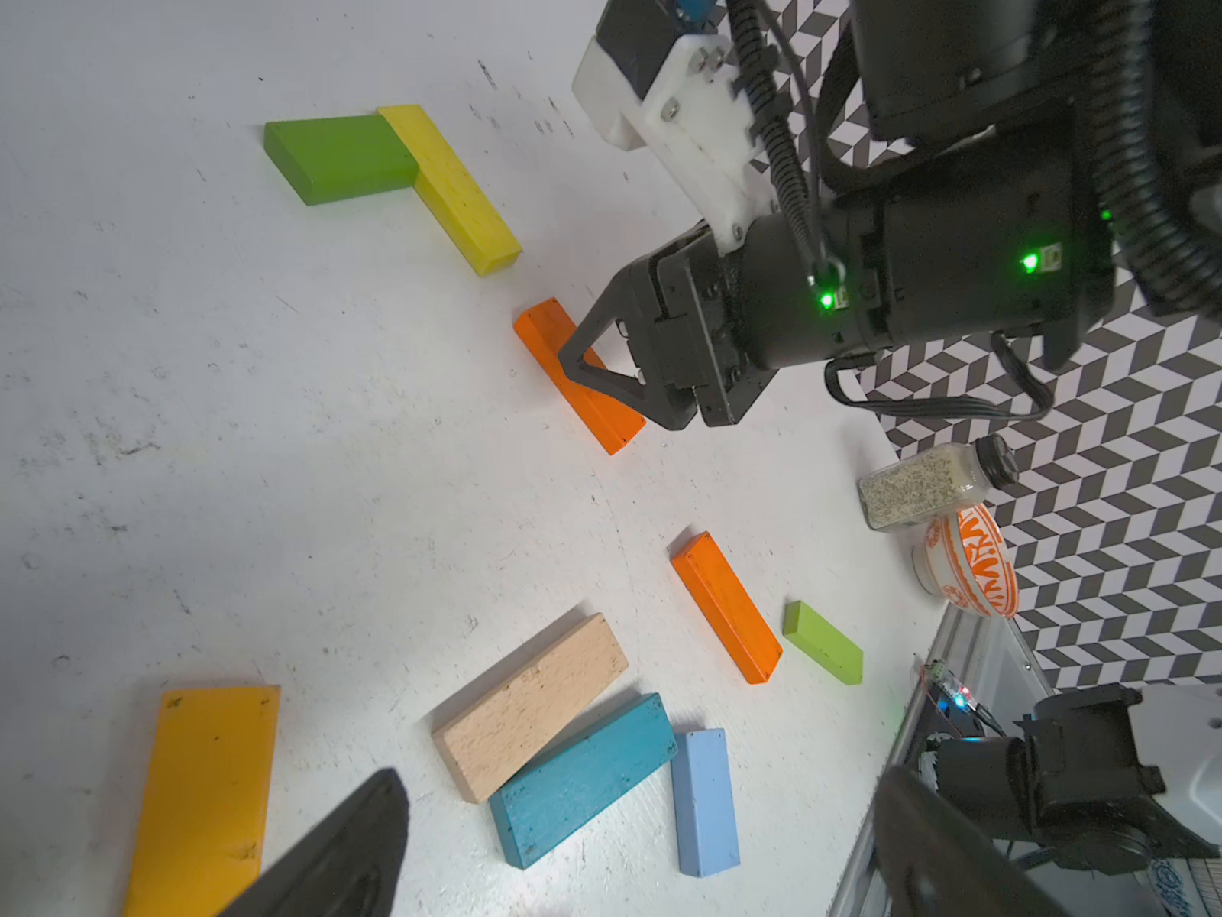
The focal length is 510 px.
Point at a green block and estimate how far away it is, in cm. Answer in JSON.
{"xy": [338, 157], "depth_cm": 24.2}
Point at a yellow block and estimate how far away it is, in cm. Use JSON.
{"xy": [476, 227], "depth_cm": 28.0}
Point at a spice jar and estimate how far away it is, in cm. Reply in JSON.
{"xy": [944, 479], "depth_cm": 42.1}
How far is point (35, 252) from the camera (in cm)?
17.5
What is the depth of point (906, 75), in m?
0.140
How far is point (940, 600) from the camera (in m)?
0.513
